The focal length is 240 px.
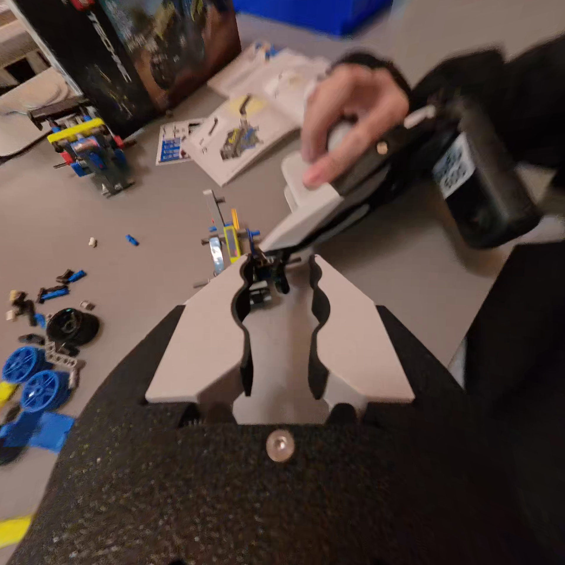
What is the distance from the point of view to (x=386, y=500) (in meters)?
0.043

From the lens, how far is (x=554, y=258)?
20.7 cm

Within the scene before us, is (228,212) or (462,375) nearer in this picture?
(462,375)

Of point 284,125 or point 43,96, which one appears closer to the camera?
point 284,125

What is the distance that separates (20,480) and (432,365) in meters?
0.295

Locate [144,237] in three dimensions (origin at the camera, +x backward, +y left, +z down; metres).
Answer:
(-0.261, 0.152, -0.050)

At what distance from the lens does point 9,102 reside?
386 mm

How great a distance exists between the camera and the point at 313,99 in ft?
0.557

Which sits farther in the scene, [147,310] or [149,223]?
[149,223]

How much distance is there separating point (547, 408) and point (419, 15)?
1.913ft

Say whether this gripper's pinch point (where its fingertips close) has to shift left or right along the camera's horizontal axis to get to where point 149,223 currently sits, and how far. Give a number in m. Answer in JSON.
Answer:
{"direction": "left", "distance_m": 0.151}

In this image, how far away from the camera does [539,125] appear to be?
0.200 meters

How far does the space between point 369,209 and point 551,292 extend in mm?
160

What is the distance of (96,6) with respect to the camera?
0.785ft

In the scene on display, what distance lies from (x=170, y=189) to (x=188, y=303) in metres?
0.246

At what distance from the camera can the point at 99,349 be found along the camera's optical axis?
0.706ft

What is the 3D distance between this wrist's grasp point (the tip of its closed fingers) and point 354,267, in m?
0.098

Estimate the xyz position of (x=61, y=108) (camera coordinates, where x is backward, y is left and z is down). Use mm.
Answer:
(-250, 232, -183)

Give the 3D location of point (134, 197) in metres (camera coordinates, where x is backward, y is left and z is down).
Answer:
(-0.286, 0.179, -0.103)

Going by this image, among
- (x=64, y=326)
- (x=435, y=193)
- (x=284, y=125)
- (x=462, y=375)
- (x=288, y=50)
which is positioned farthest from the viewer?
(x=288, y=50)

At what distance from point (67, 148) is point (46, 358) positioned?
21.0cm

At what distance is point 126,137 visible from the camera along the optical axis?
32.7 centimetres

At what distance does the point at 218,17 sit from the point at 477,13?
41.3 cm

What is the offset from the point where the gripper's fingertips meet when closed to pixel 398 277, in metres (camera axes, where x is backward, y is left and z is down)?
(-0.063, -0.106, 0.010)

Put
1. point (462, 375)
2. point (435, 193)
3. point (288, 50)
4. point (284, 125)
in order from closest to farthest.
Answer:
point (462, 375) → point (435, 193) → point (284, 125) → point (288, 50)

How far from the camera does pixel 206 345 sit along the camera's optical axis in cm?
7.7

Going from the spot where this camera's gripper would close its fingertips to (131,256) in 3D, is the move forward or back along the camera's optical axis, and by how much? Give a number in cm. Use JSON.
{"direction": "forward", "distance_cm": 10.0}
